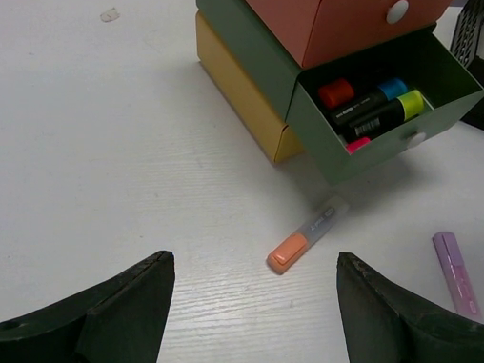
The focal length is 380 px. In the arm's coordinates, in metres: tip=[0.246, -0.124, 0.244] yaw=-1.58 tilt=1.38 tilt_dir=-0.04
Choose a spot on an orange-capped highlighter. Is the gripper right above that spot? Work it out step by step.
Orange-capped highlighter: at (309, 233)
Spot straight below the gripper: (218, 352)
Offset right in the picture ≈ 0.090 m
Offset up in the picture ≈ 0.125 m
Picture right, in the arm's axes = (cos(yaw), sin(yaw)) = (cos(-1.58), sin(-1.58)) = (-0.009, -1.000)
Picture up, in the arm's axes = (-sin(yaw), cos(yaw)) = (1.000, -0.009)
Move = offset right × picture right + offset up × picture up = 0.090 × (-0.009, -1.000) + 0.125 × (1.000, -0.009) = (0.124, -0.091) m
New position = tip + move = (0.246, -0.124) + (0.124, -0.091) = (0.370, -0.215) m
Distance to move = √(0.124² + (-0.091)²) = 0.154 m
Lined up (within 0.02 m)? 0.154 ≥ 0.02, so no
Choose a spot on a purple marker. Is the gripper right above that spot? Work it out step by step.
Purple marker: at (444, 240)
Spot straight below the gripper: (218, 352)
Offset right in the picture ≈ 0.250 m
Offset up in the picture ≈ 0.128 m
Picture right, in the arm's axes = (cos(yaw), sin(yaw)) = (cos(-1.58), sin(-1.58)) = (-0.009, -1.000)
Picture up, in the arm's axes = (-sin(yaw), cos(yaw)) = (1.000, -0.009)
Move = offset right × picture right + offset up × picture up = 0.250 × (-0.009, -1.000) + 0.128 × (1.000, -0.009) = (0.126, -0.251) m
New position = tip + move = (0.246, -0.124) + (0.126, -0.251) = (0.372, -0.375) m
Distance to move = √(0.126² + (-0.251)²) = 0.281 m
Lined up (within 0.02 m)? 0.281 ≥ 0.02, so no
